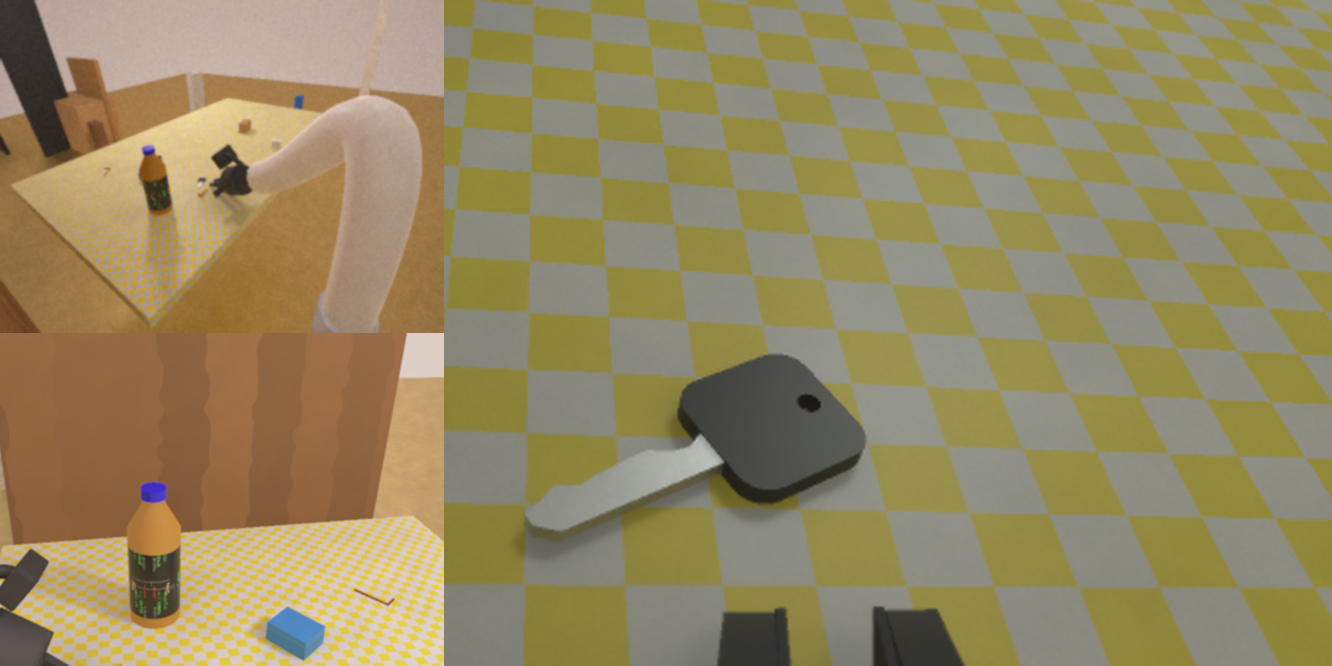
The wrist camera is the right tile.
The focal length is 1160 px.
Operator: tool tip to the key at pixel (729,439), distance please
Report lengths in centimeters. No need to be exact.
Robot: 4cm
